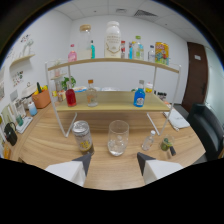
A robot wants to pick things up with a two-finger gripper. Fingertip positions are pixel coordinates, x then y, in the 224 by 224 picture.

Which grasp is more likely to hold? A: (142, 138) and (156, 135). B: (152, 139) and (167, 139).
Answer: A

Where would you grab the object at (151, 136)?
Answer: [[145, 136], [154, 141]]

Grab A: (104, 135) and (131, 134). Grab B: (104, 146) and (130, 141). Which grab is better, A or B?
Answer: A

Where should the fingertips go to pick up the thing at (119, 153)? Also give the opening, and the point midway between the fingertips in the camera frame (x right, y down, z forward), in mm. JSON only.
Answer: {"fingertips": [[105, 132], [131, 134]], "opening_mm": 83, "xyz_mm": [21, 67, 276]}

